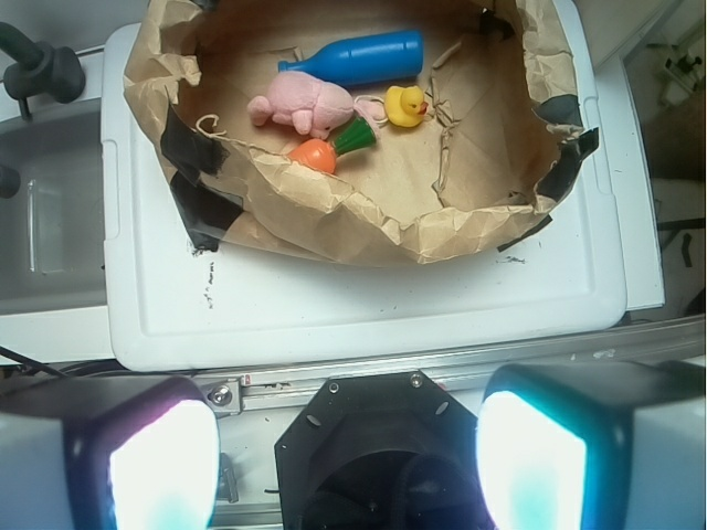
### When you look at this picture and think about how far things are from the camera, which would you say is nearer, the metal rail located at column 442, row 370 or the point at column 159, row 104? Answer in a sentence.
Out of the metal rail located at column 442, row 370 and the point at column 159, row 104, closest to the camera is the point at column 159, row 104.

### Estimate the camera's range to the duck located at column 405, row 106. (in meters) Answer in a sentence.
The estimated depth of the duck located at column 405, row 106 from the camera is 0.269 m.

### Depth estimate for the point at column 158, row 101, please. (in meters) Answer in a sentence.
Seen from the camera, the point at column 158, row 101 lies at a depth of 0.185 m.

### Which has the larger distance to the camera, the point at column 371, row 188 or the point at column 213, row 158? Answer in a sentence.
Between the point at column 371, row 188 and the point at column 213, row 158, the object deeper in the scene is the point at column 371, row 188.

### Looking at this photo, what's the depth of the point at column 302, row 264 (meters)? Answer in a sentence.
The estimated depth of the point at column 302, row 264 from the camera is 0.284 m.

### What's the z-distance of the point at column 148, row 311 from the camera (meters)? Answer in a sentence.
The depth of the point at column 148, row 311 is 0.283 m.

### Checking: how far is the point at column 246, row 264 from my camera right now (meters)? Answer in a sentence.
The point at column 246, row 264 sits 0.285 m from the camera.

